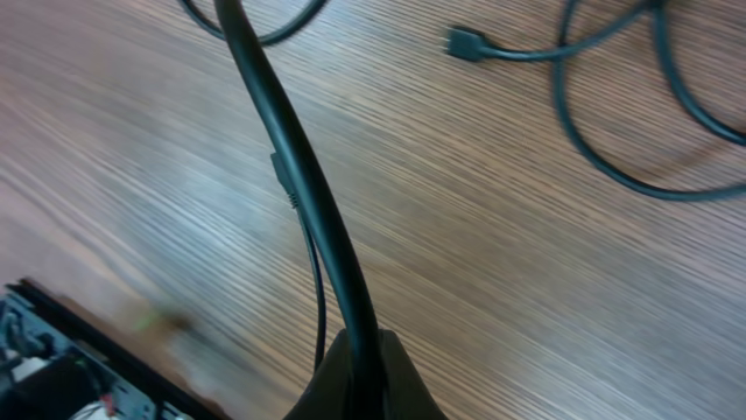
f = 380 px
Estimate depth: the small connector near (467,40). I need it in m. It's 0.209 m away.
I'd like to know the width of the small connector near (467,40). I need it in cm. It measures about 2.0 cm.
